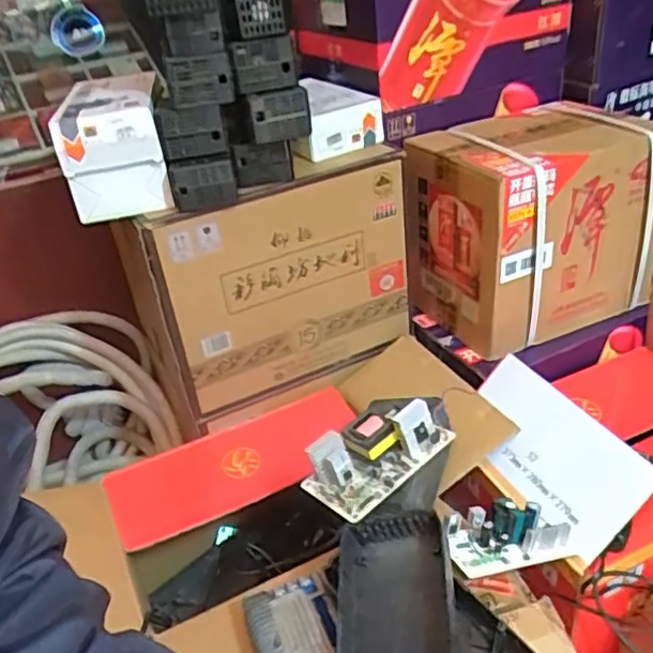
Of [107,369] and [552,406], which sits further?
[107,369]

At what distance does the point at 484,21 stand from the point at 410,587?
0.736 metres

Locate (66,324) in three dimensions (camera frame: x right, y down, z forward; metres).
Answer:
(-0.469, -0.003, 1.177)

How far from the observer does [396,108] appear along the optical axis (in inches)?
36.33

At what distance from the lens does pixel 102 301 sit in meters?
1.223

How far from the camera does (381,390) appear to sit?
103.1cm

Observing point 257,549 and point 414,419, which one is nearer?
point 414,419

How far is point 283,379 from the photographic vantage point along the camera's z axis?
98.9cm

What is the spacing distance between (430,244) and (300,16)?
0.391 metres

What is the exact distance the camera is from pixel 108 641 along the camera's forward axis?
11.53 inches

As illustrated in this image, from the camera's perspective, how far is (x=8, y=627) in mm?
300

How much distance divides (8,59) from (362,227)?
73.1 centimetres

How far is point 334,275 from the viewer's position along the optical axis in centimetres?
95.3

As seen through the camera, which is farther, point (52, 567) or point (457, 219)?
point (457, 219)

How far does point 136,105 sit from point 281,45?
179mm

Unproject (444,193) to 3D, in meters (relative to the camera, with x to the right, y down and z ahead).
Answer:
(0.167, -0.188, 0.921)

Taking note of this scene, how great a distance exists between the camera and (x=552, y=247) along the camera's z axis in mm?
917

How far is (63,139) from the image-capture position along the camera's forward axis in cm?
73.2

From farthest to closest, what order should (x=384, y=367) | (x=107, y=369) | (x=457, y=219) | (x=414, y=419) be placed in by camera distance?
(x=107, y=369)
(x=384, y=367)
(x=457, y=219)
(x=414, y=419)

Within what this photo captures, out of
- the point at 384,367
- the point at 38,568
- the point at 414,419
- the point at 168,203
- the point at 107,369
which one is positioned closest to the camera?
the point at 38,568

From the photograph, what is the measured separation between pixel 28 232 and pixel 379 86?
67.4cm

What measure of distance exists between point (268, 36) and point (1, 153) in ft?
1.777

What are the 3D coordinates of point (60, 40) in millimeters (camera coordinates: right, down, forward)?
(-410, -442, 1007)
